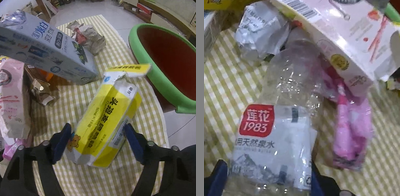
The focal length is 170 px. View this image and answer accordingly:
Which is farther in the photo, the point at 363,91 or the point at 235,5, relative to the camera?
the point at 235,5

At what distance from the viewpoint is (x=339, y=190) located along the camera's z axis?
84 millimetres

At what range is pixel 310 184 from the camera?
0.101 meters

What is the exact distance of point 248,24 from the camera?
0.155 metres

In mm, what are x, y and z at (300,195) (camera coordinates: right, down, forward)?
(2, 63, 98)

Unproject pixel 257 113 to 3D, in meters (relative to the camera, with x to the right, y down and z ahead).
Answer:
(-0.033, 0.011, 0.121)

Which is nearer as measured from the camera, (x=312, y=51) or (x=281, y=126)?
(x=281, y=126)

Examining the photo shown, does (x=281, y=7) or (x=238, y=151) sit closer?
(x=238, y=151)

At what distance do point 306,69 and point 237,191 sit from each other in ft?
0.390

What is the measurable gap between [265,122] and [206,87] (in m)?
0.092

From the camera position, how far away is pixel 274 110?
0.403ft

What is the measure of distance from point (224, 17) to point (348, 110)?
184 millimetres

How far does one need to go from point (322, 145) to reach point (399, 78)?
141 millimetres

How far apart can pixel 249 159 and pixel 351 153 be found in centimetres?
7.7

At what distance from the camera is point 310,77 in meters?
0.157

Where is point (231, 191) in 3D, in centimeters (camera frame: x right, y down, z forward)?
(-4.6, 6.4, 9.5)

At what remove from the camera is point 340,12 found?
0.138 meters

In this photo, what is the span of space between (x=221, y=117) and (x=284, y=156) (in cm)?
8.5

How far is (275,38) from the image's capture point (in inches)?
6.71

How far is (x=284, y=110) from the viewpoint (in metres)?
0.123

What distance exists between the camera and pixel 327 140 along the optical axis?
171 mm

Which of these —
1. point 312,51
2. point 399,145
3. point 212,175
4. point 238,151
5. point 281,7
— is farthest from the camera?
point 399,145

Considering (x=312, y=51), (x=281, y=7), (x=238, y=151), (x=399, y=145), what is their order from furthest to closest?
1. (x=399, y=145)
2. (x=312, y=51)
3. (x=281, y=7)
4. (x=238, y=151)
